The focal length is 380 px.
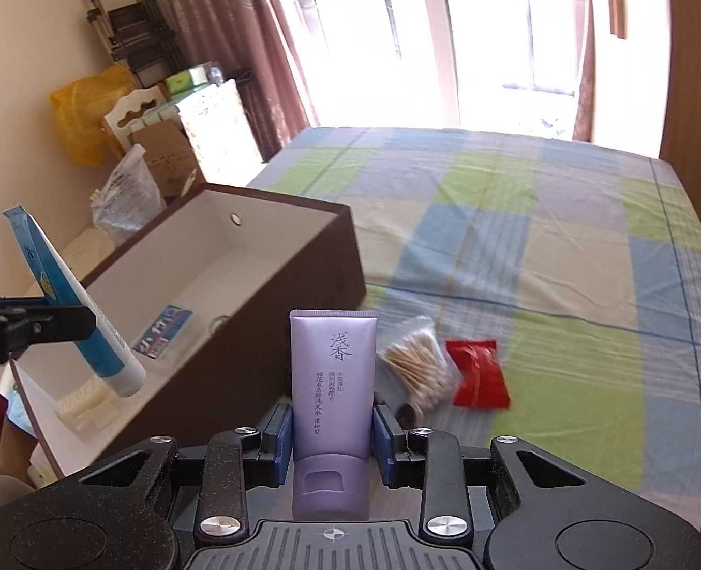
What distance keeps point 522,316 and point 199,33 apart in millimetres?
2073

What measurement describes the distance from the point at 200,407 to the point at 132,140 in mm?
1284

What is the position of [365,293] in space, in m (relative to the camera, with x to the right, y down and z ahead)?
(0.017, 0.010, 0.437)

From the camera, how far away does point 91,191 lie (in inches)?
58.11

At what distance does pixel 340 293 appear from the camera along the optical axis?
0.390 m

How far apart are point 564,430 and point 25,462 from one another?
0.965 m

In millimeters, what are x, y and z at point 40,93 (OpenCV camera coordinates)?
(-1305, -875, 1108)

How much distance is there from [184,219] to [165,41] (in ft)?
6.121

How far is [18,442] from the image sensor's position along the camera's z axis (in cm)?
54.5

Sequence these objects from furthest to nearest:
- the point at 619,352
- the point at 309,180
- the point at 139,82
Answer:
the point at 139,82
the point at 309,180
the point at 619,352

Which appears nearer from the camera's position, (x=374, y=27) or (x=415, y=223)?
(x=415, y=223)

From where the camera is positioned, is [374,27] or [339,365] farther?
[374,27]

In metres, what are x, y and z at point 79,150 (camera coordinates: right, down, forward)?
(-1.116, -0.597, 1.257)

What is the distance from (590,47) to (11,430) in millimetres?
2034

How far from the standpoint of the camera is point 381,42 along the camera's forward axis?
1.655m

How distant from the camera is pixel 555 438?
273 millimetres

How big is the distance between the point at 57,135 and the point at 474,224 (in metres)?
1.727

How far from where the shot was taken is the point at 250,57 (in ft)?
4.946

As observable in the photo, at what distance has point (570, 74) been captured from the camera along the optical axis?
4.604ft

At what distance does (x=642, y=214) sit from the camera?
17.76 inches

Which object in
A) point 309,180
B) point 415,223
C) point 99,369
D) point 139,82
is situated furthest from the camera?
point 139,82

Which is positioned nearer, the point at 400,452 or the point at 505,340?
the point at 400,452

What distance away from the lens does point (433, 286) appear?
0.429 metres
